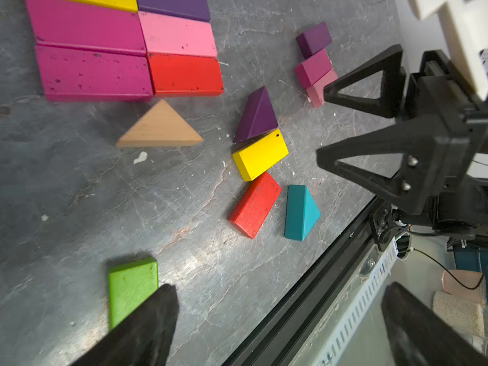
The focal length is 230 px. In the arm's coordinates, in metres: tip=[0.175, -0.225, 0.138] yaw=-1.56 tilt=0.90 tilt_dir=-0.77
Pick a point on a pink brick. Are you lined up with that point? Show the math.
Pink brick: at (81, 76)
Going straight down, the gripper lands at: (175, 242)
Error right in the image ≈ -0.069 m
Error up in the image ≈ 0.109 m
Image right, in the arm's axes = (cos(yaw), sin(yaw)) = (cos(-1.56), sin(-1.56)) = (0.011, -1.000)
Image up, in the arm's axes = (-sin(yaw), cos(yaw)) = (1.000, 0.011)
Move = error right × image right + error up × image up = -0.069 × (0.011, -1.000) + 0.109 × (1.000, 0.011) = (0.108, 0.070) m
Target = tip + move = (0.175, -0.225) + (0.108, 0.070) = (0.283, -0.155) m
Length of the move = √(0.108² + 0.070²) = 0.129 m
Lined up (within 0.02 m)? 0.129 ≥ 0.02, so no
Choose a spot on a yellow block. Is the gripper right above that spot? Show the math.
Yellow block: at (254, 158)
Going straight down, the gripper lands at: (175, 242)
Error right in the image ≈ 0.068 m
Error up in the image ≈ 0.070 m
Image right, in the arm's axes = (cos(yaw), sin(yaw)) = (cos(-1.56), sin(-1.56)) = (0.011, -1.000)
Image up, in the arm's axes = (-sin(yaw), cos(yaw)) = (1.000, 0.011)
Move = error right × image right + error up × image up = 0.068 × (0.011, -1.000) + 0.070 × (1.000, 0.011) = (0.071, -0.067) m
Target = tip + move = (0.175, -0.225) + (0.071, -0.067) = (0.246, -0.292) m
Length of the move = √(0.071² + (-0.067)²) = 0.098 m
Lined up (within 0.02 m)? 0.098 ≥ 0.02, so no
